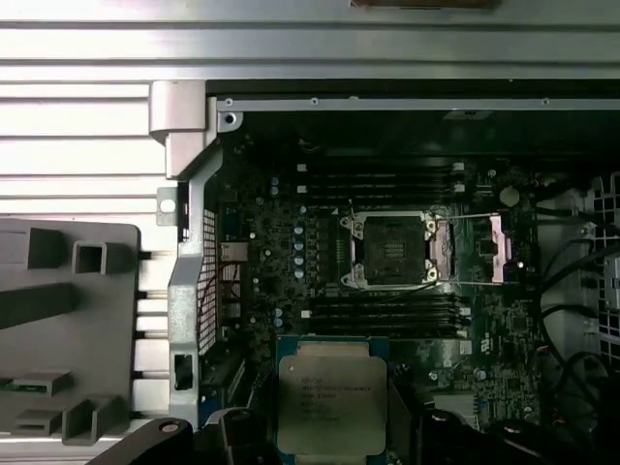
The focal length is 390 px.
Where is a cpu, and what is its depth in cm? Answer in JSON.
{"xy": [331, 399], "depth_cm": 15.0}
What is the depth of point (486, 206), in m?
0.375
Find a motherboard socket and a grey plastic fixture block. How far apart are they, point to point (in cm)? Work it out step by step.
Motherboard socket: pixel (389, 251), depth ≈ 37.0 cm
Grey plastic fixture block: pixel (58, 328), depth ≈ 37.6 cm
Offset across the image ≈ 33.4 cm
Depth offset = 37.6 − 37.0 = 0.6 cm
Total distance = √(offset across the image² + depth offset²) = √(33.4² + 0.6²) = 33.4 cm
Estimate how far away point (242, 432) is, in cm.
10.2
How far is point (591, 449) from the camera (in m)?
0.356
